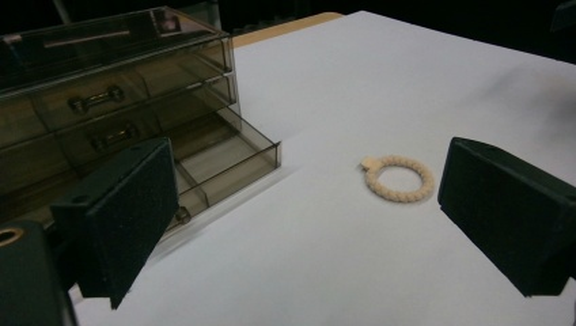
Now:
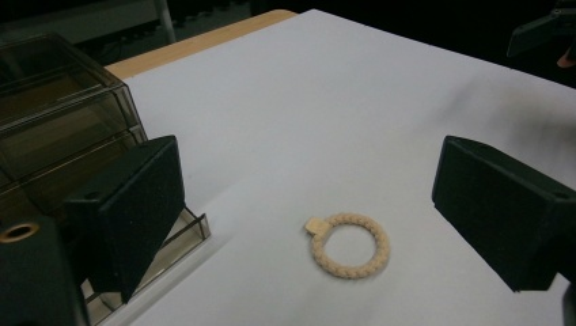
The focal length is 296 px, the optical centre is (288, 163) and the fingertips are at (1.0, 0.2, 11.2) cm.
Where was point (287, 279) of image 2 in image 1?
[345, 198]
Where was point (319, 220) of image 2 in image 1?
[373, 159]
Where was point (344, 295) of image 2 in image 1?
[394, 214]
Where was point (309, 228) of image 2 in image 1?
[364, 164]
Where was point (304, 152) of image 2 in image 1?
[358, 114]
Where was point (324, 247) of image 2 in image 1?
[377, 179]
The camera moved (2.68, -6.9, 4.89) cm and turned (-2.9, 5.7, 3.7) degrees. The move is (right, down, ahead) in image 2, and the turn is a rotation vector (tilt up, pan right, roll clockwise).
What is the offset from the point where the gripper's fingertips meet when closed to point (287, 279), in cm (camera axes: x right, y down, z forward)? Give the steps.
Same point in image 1: (345, 198)
Lens distortion: small
Corrected for the turn = (345, 198) rotated by (2.9, -5.7, -3.7) degrees = (316, 180)
Parallax in y = 180 - 279 = -99 px
Pixels from centre = 180 - 163 = 17 px
Depth = (focal length · move down - pixels from centre · move ahead) / parallax = (296 · (-6.9) - 17 · 4.89) / (-99) = (-2042.4 - 83.13) / (-99) = -2125.53 / (-99) = 21.5 cm
Right of the camera = (x - centre x) · depth / focal length = (287 - 288) · 21.5 / 296 = -0.1 cm
Down from the camera = (y - centre y) · depth / focal length = (279 - 163) · 21.5 / 296 = 8.4 cm
From the fingertips = (right, down, depth) - fingertips = (-0.1, 8.4, 21.5) - (1.0, 0.2, 11.2) = (-1.1, 8.2, 10.3) cm
Between the fingers? no
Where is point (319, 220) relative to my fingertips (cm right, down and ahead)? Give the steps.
Same point in image 1: (373, 159)
Lens distortion: small
Corrected for the turn = (373, 159) rotated by (2.9, -5.7, -3.7) degrees = (341, 140)
Parallax in y = 140 - 220 = -80 px
Pixels from centre = 140 - 163 = -23 px
Depth = (focal length · move down - pixels from centre · move ahead) / parallax = (296 · (-6.9) - (-23) · 4.89) / (-80) = (-2042.4 - (-112.47)) / (-80) = -1929.93 / (-80) = 24.1 cm
Right of the camera = (x - centre x) · depth / focal length = (319 - 288) · 24.1 / 296 = 2.5 cm
Down from the camera = (y - centre y) · depth / focal length = (220 - 163) · 24.1 / 296 = 4.6 cm
From the fingertips = (right, down, depth) - fingertips = (2.5, 4.6, 24.1) - (1.0, 0.2, 11.2) = (1.5, 4.4, 12.9) cm
Between the fingers? no
